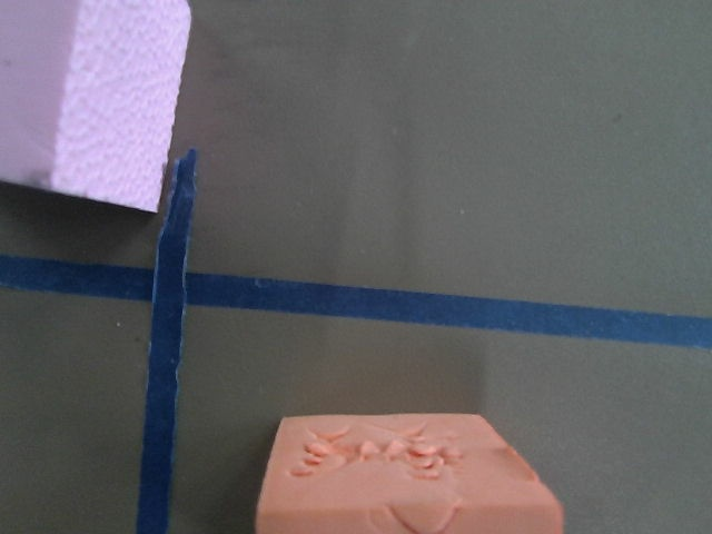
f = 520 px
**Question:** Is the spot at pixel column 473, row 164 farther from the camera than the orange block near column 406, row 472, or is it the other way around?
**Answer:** the spot at pixel column 473, row 164

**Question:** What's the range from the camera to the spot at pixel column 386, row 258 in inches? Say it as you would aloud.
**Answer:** six inches

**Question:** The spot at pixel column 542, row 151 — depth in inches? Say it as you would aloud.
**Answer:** six inches

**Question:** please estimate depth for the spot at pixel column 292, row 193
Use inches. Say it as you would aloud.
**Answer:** six inches

